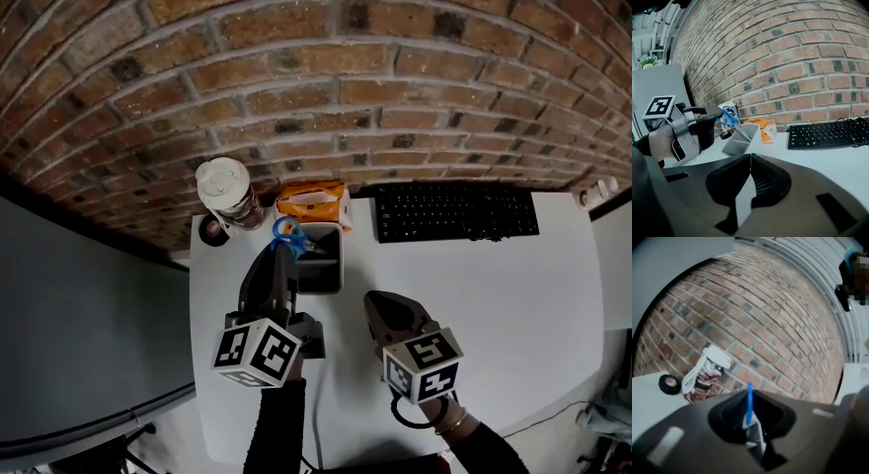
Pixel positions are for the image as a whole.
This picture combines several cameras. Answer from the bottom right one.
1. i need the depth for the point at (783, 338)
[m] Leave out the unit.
0.30
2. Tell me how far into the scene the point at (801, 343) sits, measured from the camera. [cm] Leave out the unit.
34
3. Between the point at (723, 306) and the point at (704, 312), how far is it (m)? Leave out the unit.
0.08
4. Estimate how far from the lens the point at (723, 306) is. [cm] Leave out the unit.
24
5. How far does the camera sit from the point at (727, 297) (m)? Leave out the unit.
0.24
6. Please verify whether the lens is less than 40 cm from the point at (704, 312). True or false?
true
